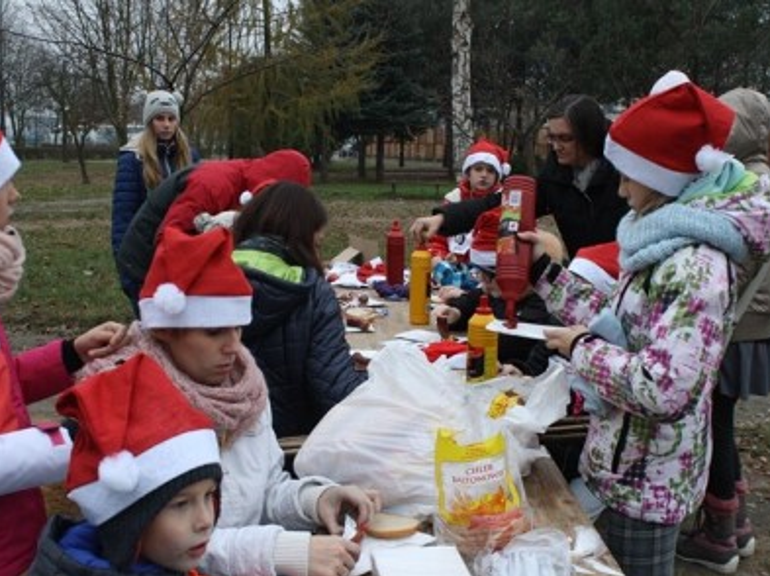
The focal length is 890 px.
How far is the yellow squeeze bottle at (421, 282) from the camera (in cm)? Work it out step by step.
Edges: (421, 248), (418, 327)
Actual size ≈ 37.5 cm
Size in the image = √((421 − 418)² + (327 − 248)²) = 79 px
Distance from the camera = focal length × actual size / size in the image = 890 × 37.5 / 79 = 422.5 cm
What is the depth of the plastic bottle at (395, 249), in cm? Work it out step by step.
Edges: (396, 220), (394, 286)
Actual size ≈ 37.1 cm
Size in the image = √((396 − 394)² + (286 − 220)²) = 66 px
Distance from the camera = focal length × actual size / size in the image = 890 × 37.1 / 66 = 500.3 cm
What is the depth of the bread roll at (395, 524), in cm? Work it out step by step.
Edges: (366, 523), (417, 530)
Actual size ≈ 12.1 cm
Size in the image = √((417 − 366)² + (530 − 523)²) = 51 px
Distance from the camera = focal length × actual size / size in the image = 890 × 12.1 / 51 = 211.2 cm
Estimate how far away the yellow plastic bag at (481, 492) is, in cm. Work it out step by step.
Edges: (483, 438), (482, 553)
Actual size ≈ 25.9 cm
Size in the image = √((483 − 482)² + (553 − 438)²) = 115 px
Distance from the camera = focal length × actual size / size in the image = 890 × 25.9 / 115 = 200.4 cm
